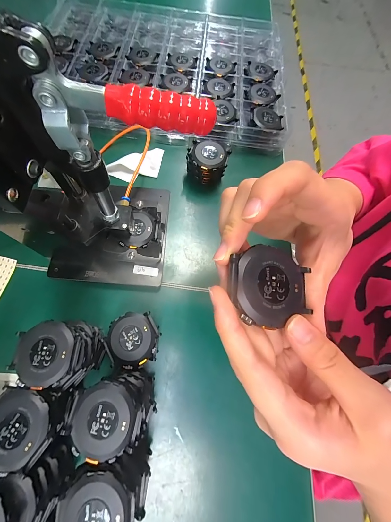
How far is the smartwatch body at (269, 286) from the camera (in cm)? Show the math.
Opposite edges: (269, 245), (269, 329)
Real span ≈ 5.1 cm
Apparent span = 329 − 245 = 84 px
Focal length ≈ 230 px
Depth = focal length × real span / apparent span = 230 × 5.1 / 84 = 14.0 cm
